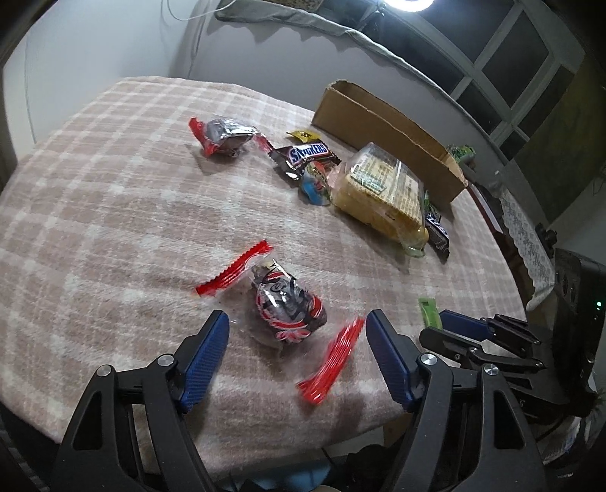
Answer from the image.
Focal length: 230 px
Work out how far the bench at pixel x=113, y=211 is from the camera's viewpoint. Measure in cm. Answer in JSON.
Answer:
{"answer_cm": 12.5}
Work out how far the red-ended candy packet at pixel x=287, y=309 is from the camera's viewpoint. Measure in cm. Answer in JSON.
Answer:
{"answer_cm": 11.0}
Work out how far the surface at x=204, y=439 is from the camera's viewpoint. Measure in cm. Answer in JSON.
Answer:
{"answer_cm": 8.1}
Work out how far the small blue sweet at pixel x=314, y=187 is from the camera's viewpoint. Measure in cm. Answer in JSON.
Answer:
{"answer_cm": 19.6}
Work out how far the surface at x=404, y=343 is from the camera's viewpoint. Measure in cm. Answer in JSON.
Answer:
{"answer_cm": 8.4}
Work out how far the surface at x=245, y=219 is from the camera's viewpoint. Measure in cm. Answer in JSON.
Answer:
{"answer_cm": 16.5}
